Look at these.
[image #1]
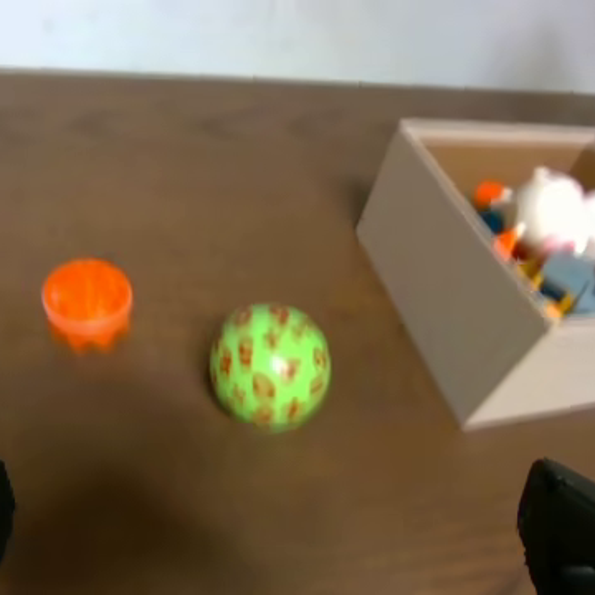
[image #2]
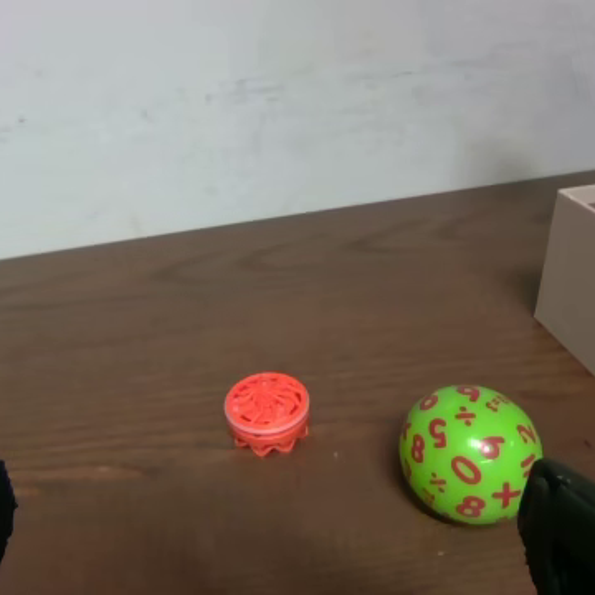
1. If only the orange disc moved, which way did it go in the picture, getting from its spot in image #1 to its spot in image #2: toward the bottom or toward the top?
toward the bottom
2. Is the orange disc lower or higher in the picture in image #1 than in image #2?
higher
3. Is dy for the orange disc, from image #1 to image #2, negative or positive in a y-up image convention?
negative
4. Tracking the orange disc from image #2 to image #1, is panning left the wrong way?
no
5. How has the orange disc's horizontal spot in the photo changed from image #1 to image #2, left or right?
right
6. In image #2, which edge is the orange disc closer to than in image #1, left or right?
right
